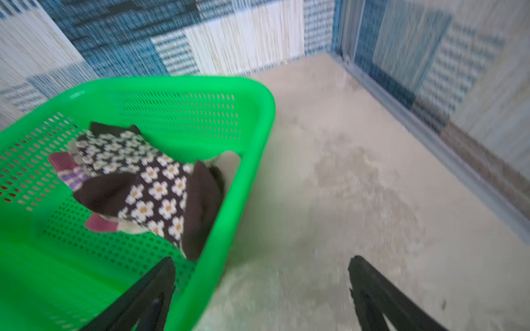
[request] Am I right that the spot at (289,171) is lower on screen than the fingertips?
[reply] No.
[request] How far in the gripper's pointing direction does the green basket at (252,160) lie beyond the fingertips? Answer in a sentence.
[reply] The remaining forward travel before the fingers are even with the green basket at (252,160) is 7.7 cm.
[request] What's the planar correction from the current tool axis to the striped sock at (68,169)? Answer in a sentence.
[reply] The alignment correction needed for the striped sock at (68,169) in the gripper's frame is 28.4 cm left and 3.9 cm down.
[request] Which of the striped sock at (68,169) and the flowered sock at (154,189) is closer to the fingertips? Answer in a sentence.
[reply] Of the flowered sock at (154,189) and the striped sock at (68,169), the one closer to the gripper's fingertips is the flowered sock.
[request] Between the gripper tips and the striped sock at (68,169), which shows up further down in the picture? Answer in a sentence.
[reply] The gripper tips are further down in the picture.
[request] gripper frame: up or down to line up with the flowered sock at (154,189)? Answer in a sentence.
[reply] To aim directly at the flowered sock at (154,189), the end effector must shift, in its own frame, down.
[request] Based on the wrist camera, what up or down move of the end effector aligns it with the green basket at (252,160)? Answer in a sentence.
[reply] In the eye-in-hand camera, the up/down gap between the gripper's aim and the green basket at (252,160) is 2.1 cm up.
